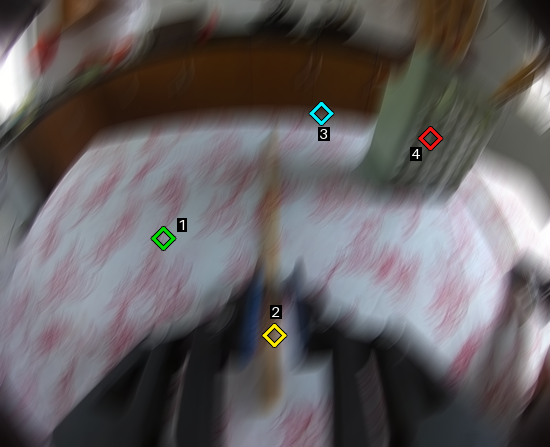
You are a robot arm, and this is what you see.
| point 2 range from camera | 4.2 inches |
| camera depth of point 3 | 47.6 inches |
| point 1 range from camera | 5.8 inches |
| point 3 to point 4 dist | 49.7 inches |
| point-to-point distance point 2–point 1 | 4.2 inches |
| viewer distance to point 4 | 5.2 inches |
